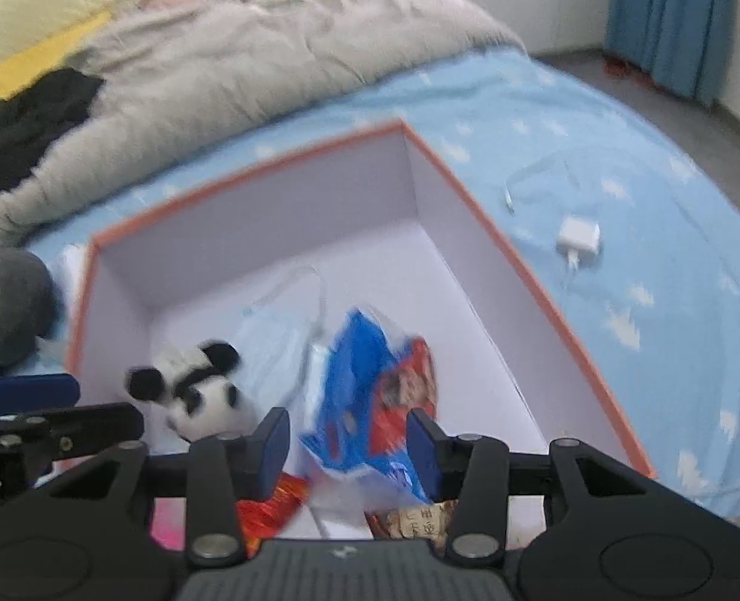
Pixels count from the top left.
> What's the camera depth reading for point <525, 149>? Measure in centimetres. A rough figure will do. Spell it out.
Fifty-one centimetres.
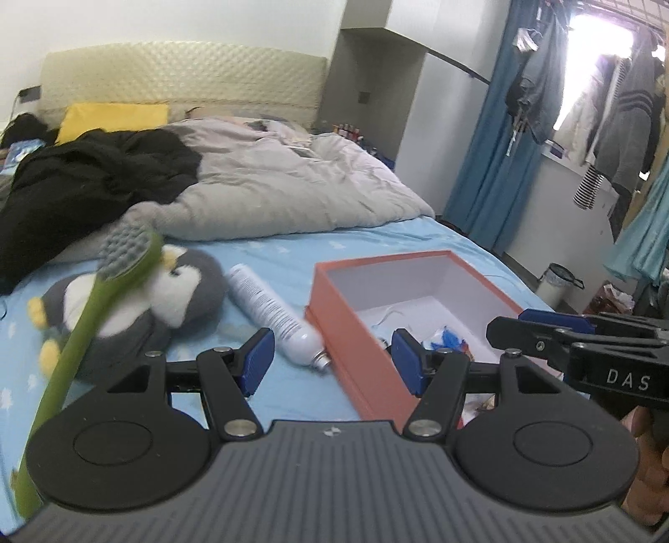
> What's the camera depth reading for point <428, 418>? Measure in centimetres. A rough figure will do. Spell it out.
Six centimetres.
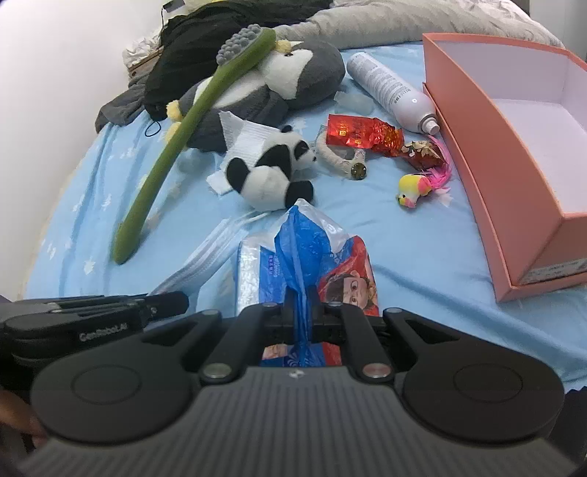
> What's the camera depth reading for point <136, 68>? Measure in centimetres. A rough figure will do. Spell it out.
One hundred forty-four centimetres.
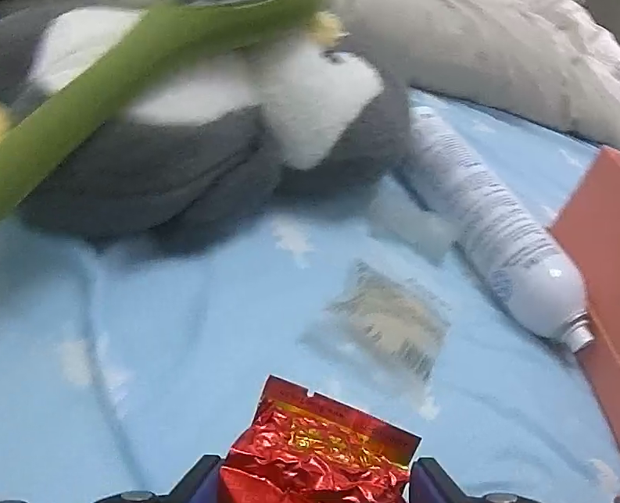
> What's the camera depth reading for point <243, 333>? Measure in centimetres. A rough figure will do. Spell it out.
Thirty centimetres.
